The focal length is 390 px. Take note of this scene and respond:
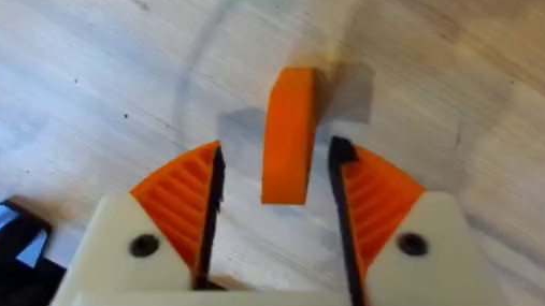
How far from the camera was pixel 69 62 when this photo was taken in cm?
25.8

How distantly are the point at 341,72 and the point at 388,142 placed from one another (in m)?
0.05

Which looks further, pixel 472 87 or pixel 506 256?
pixel 506 256

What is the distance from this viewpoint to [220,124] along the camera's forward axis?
0.852ft

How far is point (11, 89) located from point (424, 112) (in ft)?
0.91

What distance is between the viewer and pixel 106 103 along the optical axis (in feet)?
0.87

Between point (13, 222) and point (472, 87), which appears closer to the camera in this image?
point (472, 87)

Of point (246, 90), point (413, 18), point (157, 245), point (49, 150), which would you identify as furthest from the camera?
point (49, 150)

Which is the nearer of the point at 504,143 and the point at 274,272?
the point at 504,143

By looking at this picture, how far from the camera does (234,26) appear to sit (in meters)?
0.23

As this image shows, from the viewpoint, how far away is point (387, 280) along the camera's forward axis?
12.9cm

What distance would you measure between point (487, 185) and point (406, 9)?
0.12 m

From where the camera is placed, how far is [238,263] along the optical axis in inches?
11.90

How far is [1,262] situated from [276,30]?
261 mm

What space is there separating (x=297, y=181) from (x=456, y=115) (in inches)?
4.47

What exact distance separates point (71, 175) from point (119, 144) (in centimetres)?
5.1

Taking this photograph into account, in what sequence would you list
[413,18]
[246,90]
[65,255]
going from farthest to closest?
[65,255], [246,90], [413,18]

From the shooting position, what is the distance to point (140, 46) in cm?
24.7

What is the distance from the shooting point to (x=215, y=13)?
233 millimetres

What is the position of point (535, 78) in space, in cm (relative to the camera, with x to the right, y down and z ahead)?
(14.8, -4.2, 22.2)

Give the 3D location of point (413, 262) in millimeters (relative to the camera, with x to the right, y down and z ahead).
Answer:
(48, 38, 136)

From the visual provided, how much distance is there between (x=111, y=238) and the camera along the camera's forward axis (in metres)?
0.14

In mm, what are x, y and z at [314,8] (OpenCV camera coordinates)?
(24, -83, 224)
